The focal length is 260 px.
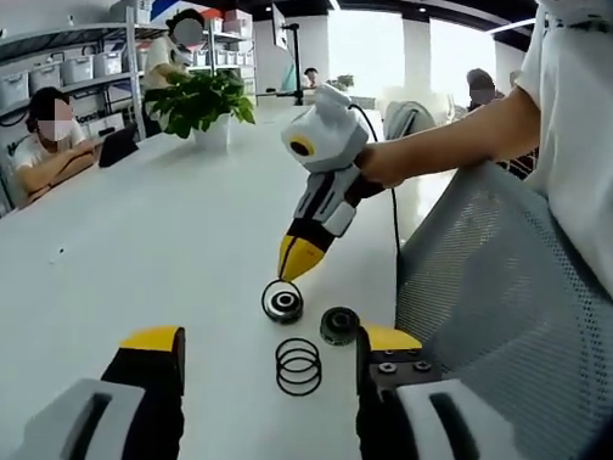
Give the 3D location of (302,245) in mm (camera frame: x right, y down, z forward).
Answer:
(-4, 15, 249)

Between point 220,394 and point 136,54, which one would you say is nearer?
point 220,394

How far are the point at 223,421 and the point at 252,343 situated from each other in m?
0.095

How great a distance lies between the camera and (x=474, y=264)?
0.234 metres

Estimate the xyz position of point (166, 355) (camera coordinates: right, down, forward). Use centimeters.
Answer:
(-5.1, 4.9, 7.8)

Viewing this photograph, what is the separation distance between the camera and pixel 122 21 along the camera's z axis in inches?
55.59

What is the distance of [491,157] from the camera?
10.20 inches

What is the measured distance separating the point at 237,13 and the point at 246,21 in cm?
27.2

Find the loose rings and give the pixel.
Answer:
(299,363)

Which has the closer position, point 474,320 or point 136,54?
point 474,320

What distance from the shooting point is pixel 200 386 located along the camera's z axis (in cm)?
20.4

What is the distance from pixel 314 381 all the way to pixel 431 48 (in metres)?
6.148

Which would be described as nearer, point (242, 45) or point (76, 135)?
point (76, 135)

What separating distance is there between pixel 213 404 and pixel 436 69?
6130 mm

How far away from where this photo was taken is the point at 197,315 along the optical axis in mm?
278

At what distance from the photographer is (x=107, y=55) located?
1.349 m

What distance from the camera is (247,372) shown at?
22.5 centimetres

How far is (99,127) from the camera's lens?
1.789m
